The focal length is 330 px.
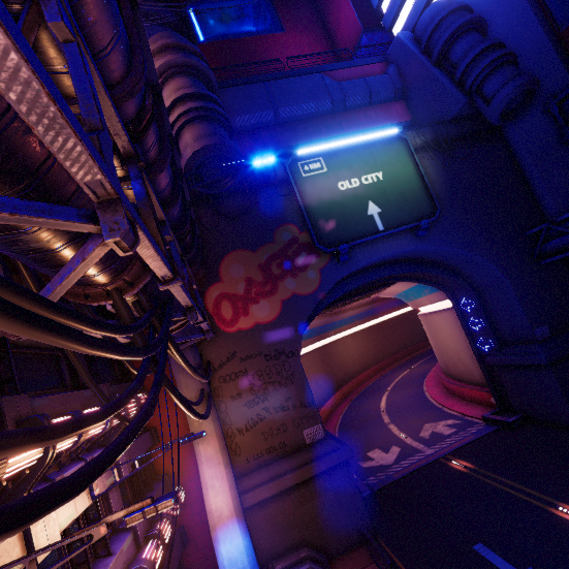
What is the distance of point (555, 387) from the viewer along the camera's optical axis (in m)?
17.5

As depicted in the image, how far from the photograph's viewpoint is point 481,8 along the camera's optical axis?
21.4 metres

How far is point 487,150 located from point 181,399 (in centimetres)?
2337

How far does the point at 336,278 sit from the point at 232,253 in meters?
5.51

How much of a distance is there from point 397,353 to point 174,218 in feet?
186

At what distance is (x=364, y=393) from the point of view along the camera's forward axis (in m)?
43.4

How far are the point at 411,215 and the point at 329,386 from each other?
102ft

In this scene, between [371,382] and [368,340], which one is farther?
[368,340]

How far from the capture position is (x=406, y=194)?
728 inches

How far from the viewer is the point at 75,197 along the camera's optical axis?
3.17m

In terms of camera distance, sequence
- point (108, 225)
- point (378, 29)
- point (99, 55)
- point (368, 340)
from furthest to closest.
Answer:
1. point (368, 340)
2. point (378, 29)
3. point (99, 55)
4. point (108, 225)

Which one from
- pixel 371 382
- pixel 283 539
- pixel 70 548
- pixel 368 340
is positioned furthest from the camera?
pixel 368 340

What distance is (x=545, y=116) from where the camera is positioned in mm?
19814

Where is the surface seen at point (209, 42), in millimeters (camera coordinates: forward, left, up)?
(32496, 7169, 23137)

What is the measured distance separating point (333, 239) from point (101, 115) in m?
14.7

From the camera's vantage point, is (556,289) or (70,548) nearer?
(70,548)

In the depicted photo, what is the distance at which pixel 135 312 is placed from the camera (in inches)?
276

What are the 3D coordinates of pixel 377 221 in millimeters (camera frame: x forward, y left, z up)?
(17814, -5053, 3394)

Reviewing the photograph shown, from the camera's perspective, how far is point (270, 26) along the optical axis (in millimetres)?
34363

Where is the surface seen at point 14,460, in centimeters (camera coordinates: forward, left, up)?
(592, 476, -311)

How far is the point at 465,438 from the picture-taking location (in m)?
20.4

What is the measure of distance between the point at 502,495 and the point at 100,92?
63.6 feet

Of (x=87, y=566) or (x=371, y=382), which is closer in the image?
(x=87, y=566)
